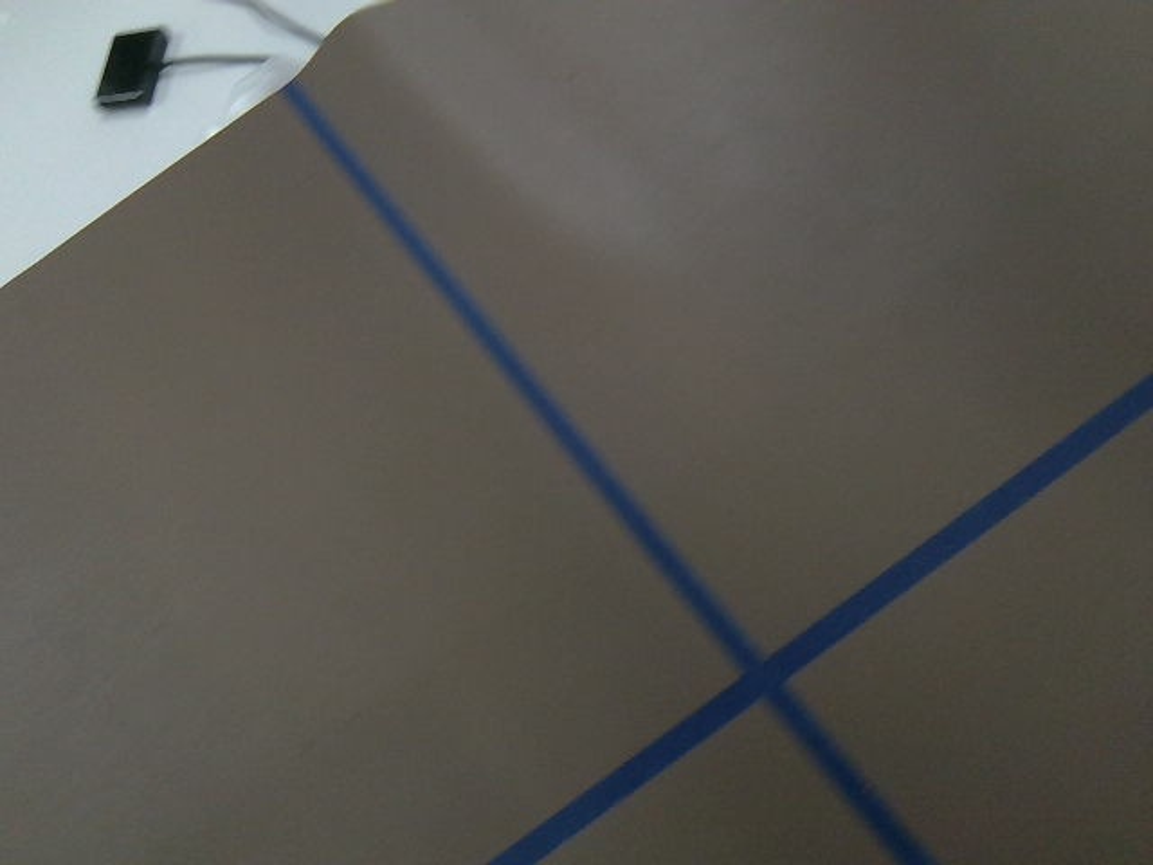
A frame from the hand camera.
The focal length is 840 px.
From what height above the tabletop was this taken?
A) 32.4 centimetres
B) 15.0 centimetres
A)

